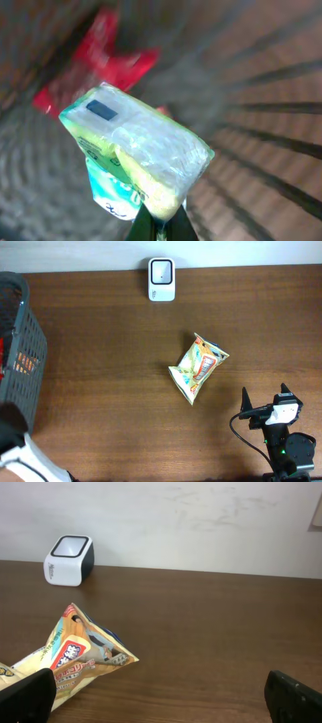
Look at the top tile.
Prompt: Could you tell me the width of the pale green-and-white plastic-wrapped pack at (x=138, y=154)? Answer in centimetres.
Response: around 3 cm

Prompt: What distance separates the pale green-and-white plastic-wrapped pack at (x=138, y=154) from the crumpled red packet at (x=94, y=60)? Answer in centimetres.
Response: around 21 cm

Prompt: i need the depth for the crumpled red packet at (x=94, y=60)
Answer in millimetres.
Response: around 261 mm

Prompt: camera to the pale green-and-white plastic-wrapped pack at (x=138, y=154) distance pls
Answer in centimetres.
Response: around 8 cm

